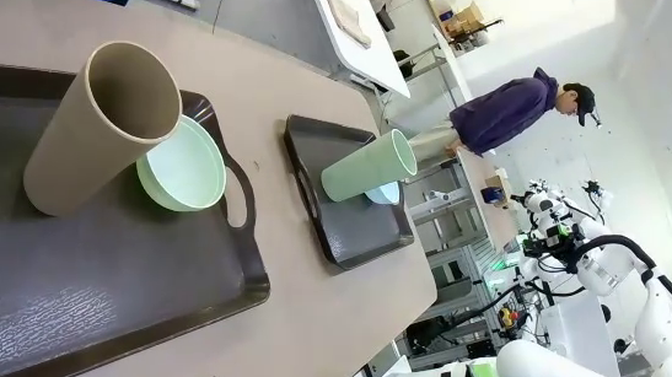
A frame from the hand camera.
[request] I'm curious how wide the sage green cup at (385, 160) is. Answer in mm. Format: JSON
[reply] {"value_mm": 72}
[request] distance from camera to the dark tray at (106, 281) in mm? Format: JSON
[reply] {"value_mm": 366}
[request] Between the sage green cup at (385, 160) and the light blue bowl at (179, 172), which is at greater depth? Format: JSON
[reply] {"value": "sage green cup"}
